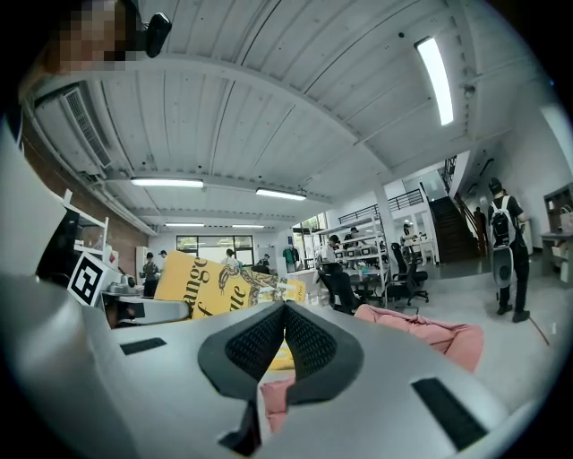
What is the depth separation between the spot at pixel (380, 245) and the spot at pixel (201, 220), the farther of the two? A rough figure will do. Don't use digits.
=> One hundred two centimetres.
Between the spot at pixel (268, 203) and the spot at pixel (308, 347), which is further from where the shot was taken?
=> The spot at pixel (268, 203).
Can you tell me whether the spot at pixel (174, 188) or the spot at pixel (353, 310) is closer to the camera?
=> The spot at pixel (353, 310).
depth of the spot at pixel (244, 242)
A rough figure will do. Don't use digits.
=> Four hundred ninety centimetres.
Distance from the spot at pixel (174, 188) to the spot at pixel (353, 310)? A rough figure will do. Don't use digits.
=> Four hundred twelve centimetres.
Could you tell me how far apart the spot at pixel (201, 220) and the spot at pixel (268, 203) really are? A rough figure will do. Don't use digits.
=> Two hundred eighteen centimetres.
